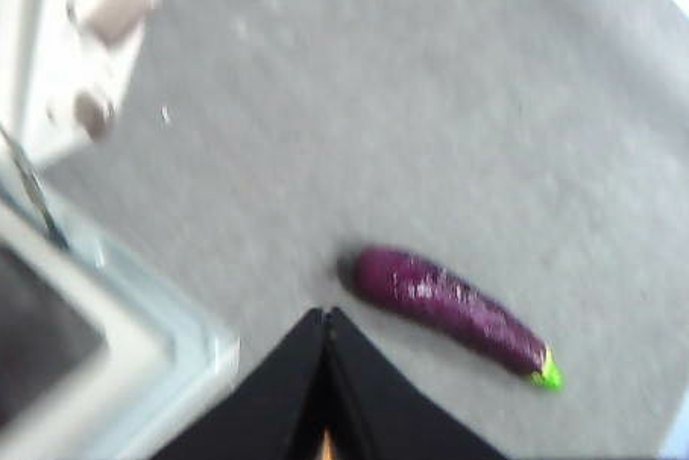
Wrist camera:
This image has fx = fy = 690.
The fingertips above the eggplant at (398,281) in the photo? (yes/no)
no
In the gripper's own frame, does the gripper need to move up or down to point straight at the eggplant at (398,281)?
down
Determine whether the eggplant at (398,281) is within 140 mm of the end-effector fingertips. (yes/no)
no
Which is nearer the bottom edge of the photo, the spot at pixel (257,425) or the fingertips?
the spot at pixel (257,425)
